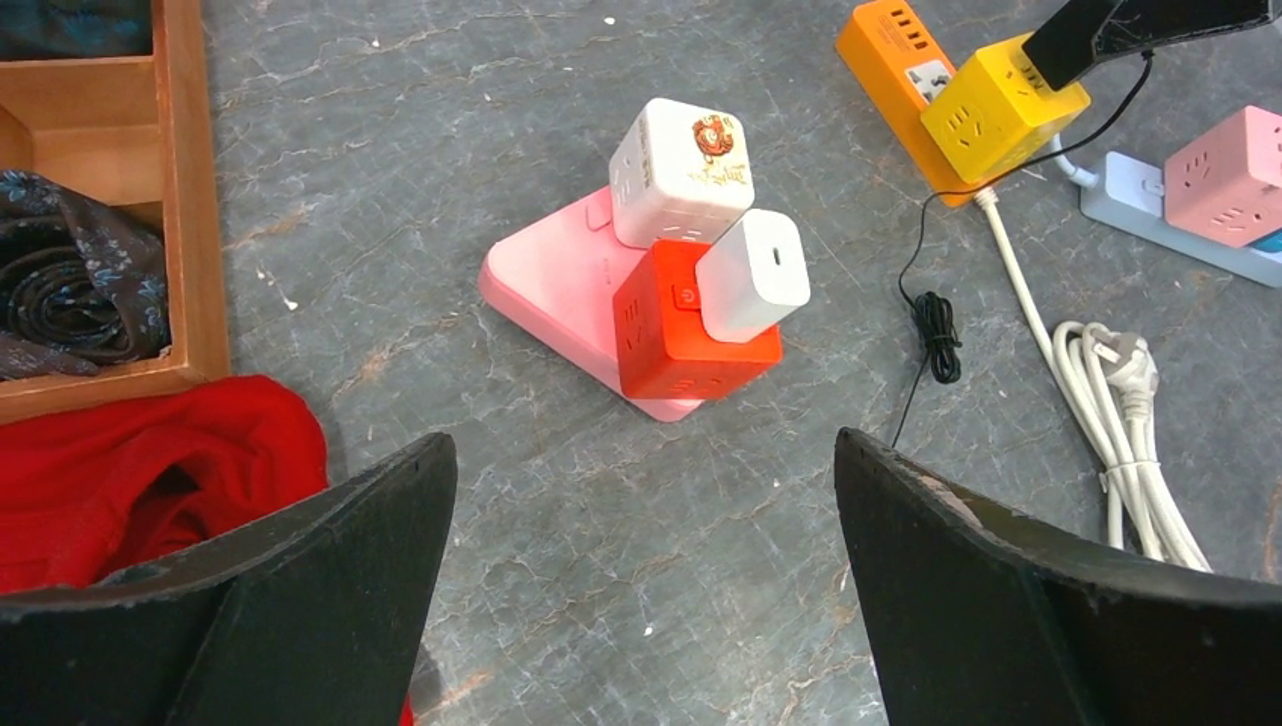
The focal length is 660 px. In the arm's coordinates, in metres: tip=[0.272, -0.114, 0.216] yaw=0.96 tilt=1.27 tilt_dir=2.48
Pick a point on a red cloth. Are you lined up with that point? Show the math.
Red cloth: at (100, 513)
Where the gripper would land if lowered vertically: (579, 547)
Error right in the picture ~ -0.176 m
Error up in the picture ~ -0.001 m
Picture right, in the arm's axes = (cos(yaw), sin(yaw)) = (cos(0.96), sin(0.96)) = (0.574, 0.819)
Picture up, in the arm's axes = (-sin(yaw), cos(yaw)) = (-0.819, 0.574)
Move = error right * picture right + error up * picture up = -0.176 * (0.574, 0.819) + (-0.001) * (-0.819, 0.574) = (-0.100, -0.145) m
Target = tip + move = (0.272, -0.114) + (-0.100, -0.145) = (0.172, -0.259) m
Distance to move = sqrt((-0.100)**2 + (-0.145)**2) = 0.176 m
Lined up (within 0.02 m)? 0.176 >= 0.02, so no
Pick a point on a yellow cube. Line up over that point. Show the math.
Yellow cube: at (995, 117)
Where the gripper would land if lowered vertically: (579, 547)
Error right in the picture ~ 0.233 m
Error up in the picture ~ 0.243 m
Picture right, in the arm's axes = (cos(yaw), sin(yaw)) = (cos(0.96), sin(0.96)) = (0.574, 0.819)
Picture up, in the arm's axes = (-sin(yaw), cos(yaw)) = (-0.819, 0.574)
Move = error right * picture right + error up * picture up = 0.233 * (0.574, 0.819) + 0.243 * (-0.819, 0.574) = (-0.065, 0.330) m
Target = tip + move = (0.272, -0.114) + (-0.065, 0.330) = (0.207, 0.216) m
Distance to move = sqrt((-0.065)**2 + 0.330**2) = 0.336 m
Lined up before the move (within 0.02 m)? 0.336 >= 0.02, so no
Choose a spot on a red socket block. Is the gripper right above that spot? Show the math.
Red socket block: at (679, 363)
Where the gripper would land if lowered vertically: (579, 547)
Error right in the picture ~ 0.035 m
Error up in the picture ~ 0.067 m
Picture right, in the arm's axes = (cos(yaw), sin(yaw)) = (cos(0.96), sin(0.96)) = (0.574, 0.819)
Picture up, in the arm's axes = (-sin(yaw), cos(yaw)) = (-0.819, 0.574)
Move = error right * picture right + error up * picture up = 0.035 * (0.574, 0.819) + 0.067 * (-0.819, 0.574) = (-0.035, 0.067) m
Target = tip + move = (0.272, -0.114) + (-0.035, 0.067) = (0.237, -0.047) m
Distance to move = sqrt((-0.035)**2 + 0.067**2) = 0.076 m
Lined up (within 0.02 m)? 0.076 >= 0.02, so no
